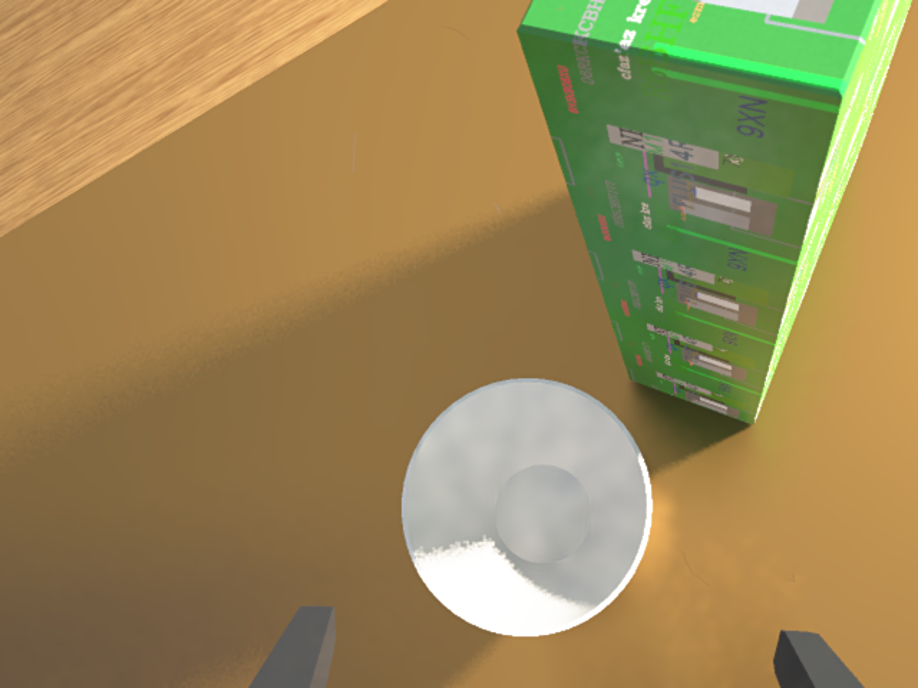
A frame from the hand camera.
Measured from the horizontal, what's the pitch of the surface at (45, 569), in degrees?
0°
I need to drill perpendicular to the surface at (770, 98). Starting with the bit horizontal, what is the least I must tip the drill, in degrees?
0°
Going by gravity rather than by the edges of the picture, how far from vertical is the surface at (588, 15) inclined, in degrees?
90°
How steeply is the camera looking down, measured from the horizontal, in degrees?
66°
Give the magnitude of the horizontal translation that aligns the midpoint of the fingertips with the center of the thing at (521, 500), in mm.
49 millimeters
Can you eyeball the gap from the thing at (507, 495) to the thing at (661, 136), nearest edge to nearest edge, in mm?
19 millimeters
